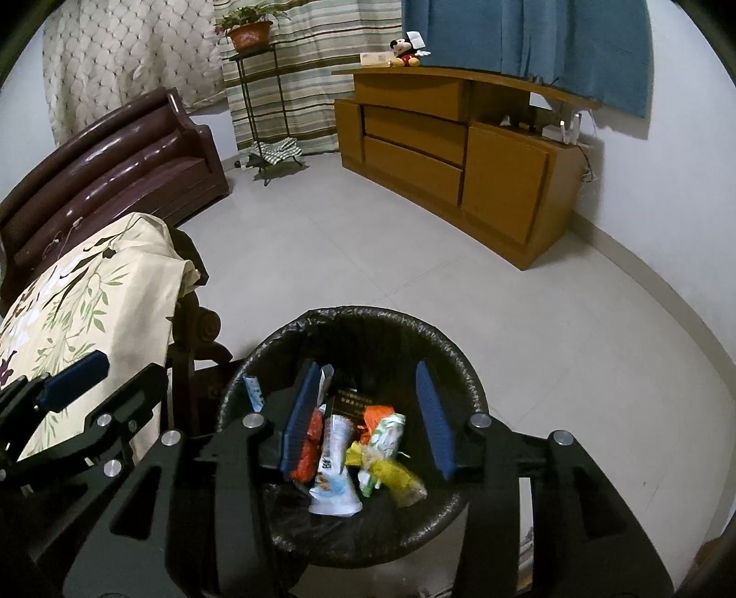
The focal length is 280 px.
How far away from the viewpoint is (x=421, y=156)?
112.4cm

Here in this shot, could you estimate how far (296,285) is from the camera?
104.5cm

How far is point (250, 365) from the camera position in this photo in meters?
0.274

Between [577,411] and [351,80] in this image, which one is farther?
[351,80]

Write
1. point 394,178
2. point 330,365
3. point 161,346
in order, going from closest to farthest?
1. point 161,346
2. point 330,365
3. point 394,178

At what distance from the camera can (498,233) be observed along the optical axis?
101.1cm

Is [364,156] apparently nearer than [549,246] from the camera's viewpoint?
No

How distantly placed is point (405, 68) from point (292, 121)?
1.197 metres

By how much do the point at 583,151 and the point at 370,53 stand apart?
3.693 feet

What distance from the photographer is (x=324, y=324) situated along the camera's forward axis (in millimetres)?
294

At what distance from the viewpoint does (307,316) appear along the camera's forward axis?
29.4 centimetres

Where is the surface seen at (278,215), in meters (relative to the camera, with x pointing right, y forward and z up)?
(-0.484, 1.427, 0.440)

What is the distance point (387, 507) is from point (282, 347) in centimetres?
19.4

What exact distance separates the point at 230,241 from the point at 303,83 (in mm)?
1278

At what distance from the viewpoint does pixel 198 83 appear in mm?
1437

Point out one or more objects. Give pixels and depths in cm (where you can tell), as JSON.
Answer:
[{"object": "black-lined bin", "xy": [465, 368], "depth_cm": 22.7}, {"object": "yellow wrapper", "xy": [391, 473]}, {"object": "floor", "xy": [413, 257], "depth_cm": 109.3}, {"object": "white-green packet", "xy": [387, 431], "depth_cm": 24.7}, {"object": "cabinet", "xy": [459, 151], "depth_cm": 94.0}]

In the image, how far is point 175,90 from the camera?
1351mm

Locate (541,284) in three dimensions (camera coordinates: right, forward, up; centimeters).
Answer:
(66.4, 94.5, 5.0)
